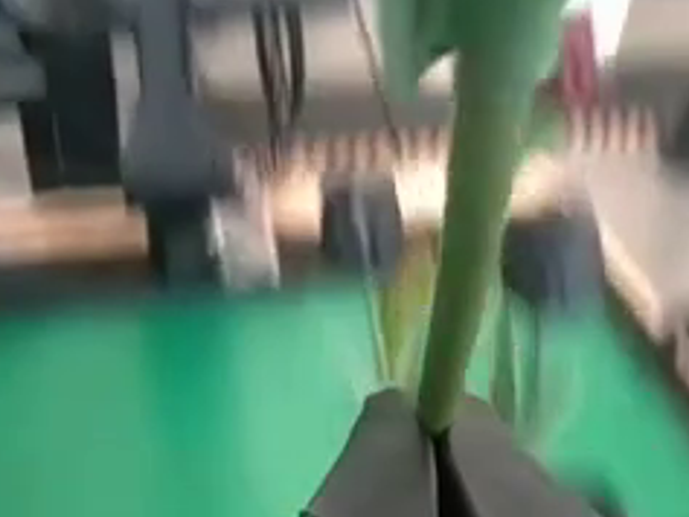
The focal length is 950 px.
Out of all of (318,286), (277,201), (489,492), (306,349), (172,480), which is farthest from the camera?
(277,201)

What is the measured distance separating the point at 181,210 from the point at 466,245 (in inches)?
28.75

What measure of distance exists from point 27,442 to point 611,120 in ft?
9.322

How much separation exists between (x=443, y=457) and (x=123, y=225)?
0.842 meters

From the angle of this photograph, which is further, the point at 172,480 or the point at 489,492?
the point at 172,480

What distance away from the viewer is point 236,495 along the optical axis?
0.648m

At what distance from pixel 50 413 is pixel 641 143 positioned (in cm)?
269.4

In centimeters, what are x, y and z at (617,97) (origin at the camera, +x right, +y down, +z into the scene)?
(97.3, -57.2, 337.6)

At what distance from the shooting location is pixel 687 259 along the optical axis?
251.3 centimetres

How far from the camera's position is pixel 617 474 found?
2.223 ft

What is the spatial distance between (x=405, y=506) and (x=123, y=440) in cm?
64.6

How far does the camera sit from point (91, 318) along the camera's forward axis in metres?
0.804

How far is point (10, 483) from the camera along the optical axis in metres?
0.650

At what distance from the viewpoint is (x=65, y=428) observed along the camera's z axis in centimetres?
69.5

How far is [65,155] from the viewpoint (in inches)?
44.20

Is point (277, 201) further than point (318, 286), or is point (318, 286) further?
point (277, 201)

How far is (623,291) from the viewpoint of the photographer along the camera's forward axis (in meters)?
0.838

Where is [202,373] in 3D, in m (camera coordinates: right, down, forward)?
(-0.114, 0.093, 0.753)

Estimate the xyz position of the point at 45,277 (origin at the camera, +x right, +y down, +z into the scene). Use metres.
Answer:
(-0.257, 0.017, 0.806)

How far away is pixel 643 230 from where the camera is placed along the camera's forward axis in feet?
8.614

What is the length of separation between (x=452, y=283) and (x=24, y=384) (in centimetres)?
69.5

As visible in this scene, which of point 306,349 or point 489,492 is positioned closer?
point 489,492

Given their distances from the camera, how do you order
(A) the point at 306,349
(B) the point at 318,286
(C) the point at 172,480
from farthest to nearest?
(B) the point at 318,286 → (A) the point at 306,349 → (C) the point at 172,480
